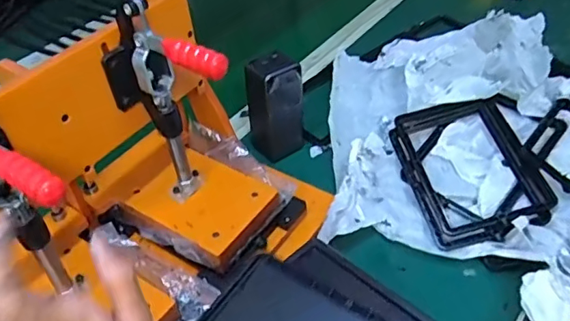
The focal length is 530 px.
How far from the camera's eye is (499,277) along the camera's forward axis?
530mm

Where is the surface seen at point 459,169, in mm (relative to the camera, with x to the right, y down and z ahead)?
(202, 11, 618)

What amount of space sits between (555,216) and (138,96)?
1.419ft

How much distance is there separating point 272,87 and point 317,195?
0.445 ft

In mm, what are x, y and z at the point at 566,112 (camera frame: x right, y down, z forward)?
(323, -55, 617)

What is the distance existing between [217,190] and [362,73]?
29.1cm

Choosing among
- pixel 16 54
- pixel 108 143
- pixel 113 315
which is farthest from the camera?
pixel 16 54

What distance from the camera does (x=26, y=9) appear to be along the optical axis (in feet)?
3.347

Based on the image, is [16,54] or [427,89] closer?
[427,89]

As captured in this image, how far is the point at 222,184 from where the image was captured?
0.568m

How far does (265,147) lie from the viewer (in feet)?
2.231

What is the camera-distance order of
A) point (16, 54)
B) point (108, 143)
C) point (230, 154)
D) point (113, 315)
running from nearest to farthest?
point (113, 315), point (108, 143), point (230, 154), point (16, 54)

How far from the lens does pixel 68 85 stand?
44.0 centimetres

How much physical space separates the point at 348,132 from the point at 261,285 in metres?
0.356

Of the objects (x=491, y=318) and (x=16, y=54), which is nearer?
(x=491, y=318)

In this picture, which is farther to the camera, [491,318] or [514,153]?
[514,153]

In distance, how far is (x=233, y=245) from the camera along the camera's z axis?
524 mm

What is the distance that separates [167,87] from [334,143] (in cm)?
25.8

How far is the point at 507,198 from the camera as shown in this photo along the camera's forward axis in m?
0.583

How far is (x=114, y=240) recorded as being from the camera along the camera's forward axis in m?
0.531

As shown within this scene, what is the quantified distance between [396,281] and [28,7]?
0.903m

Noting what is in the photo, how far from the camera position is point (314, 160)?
27.42 inches

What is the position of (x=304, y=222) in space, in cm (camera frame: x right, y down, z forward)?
(2.1, 7.0, 59.7)
